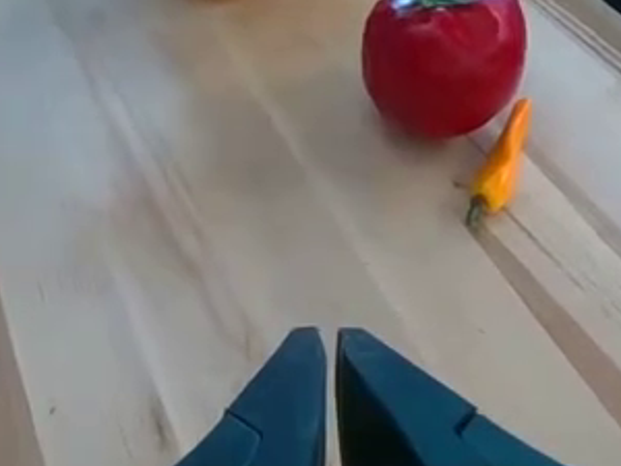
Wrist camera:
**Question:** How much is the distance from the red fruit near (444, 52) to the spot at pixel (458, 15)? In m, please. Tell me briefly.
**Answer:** approx 0.014 m

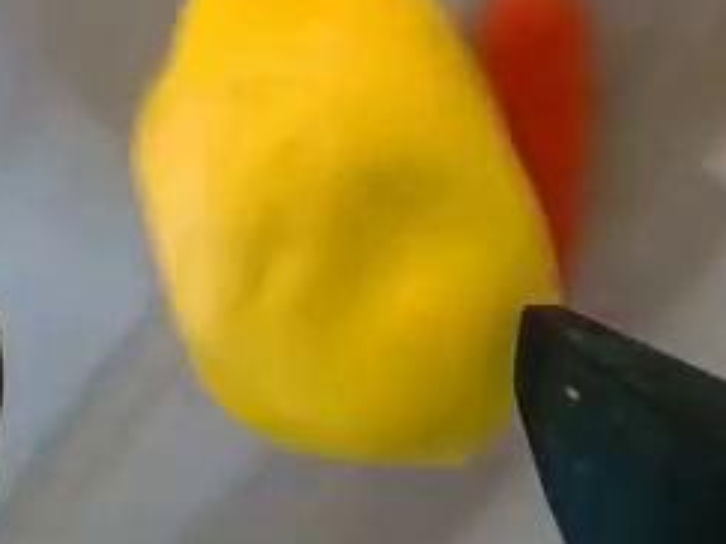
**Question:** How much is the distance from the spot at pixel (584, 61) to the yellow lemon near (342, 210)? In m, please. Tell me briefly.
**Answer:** approx 0.053 m

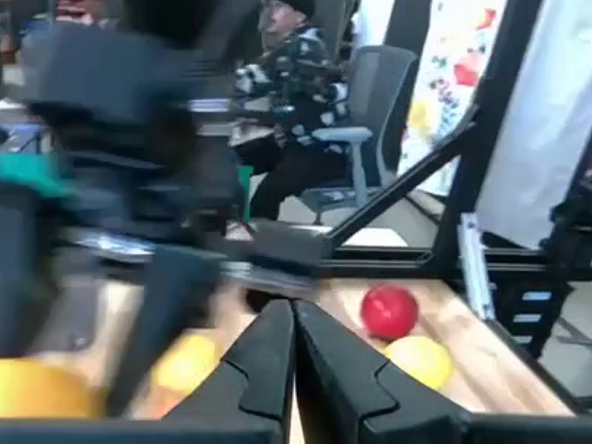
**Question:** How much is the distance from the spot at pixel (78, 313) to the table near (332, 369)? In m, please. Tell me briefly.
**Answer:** approx 0.451 m

